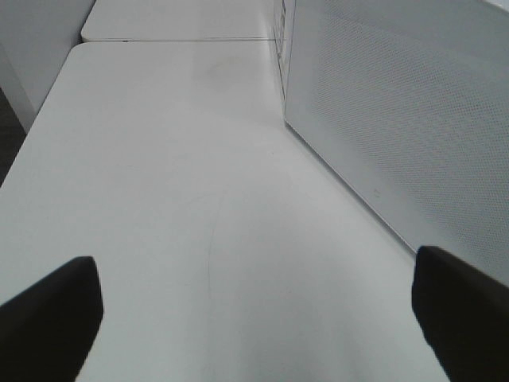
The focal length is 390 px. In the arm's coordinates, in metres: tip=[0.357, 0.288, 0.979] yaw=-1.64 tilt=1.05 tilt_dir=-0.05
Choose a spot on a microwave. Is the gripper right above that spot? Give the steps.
Microwave: pixel (398, 119)
Going straight down, the gripper lands: below the picture
Gap right in the picture ~ 0.131 m
Gap up in the picture ~ 0.215 m
Picture right, in the arm's axes = (cos(yaw), sin(yaw)) = (cos(-1.64), sin(-1.64)) = (-0.069, -0.998)
Picture up, in the arm's axes = (-sin(yaw), cos(yaw)) = (0.998, -0.069)
Move = gap right * picture right + gap up * picture up = 0.131 * (-0.069, -0.998) + 0.215 * (0.998, -0.069) = (0.206, -0.146) m
New position = tip + move = (0.357, 0.288) + (0.206, -0.146) = (0.563, 0.142) m
Length of the move = sqrt(0.206**2 + (-0.146)**2) = 0.252 m
Lined up (within 0.02 m)? 0.252 >= 0.02, so no
